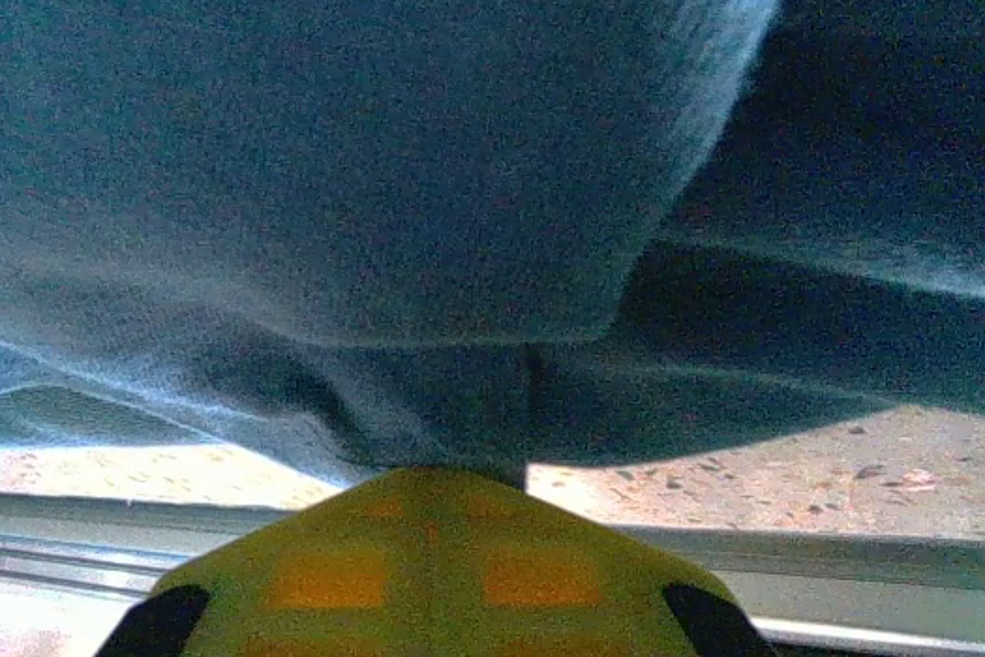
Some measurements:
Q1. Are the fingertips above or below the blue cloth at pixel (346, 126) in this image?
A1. Below.

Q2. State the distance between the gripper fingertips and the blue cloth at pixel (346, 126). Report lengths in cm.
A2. About 5.6 centimetres.

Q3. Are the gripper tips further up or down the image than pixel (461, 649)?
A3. Up.

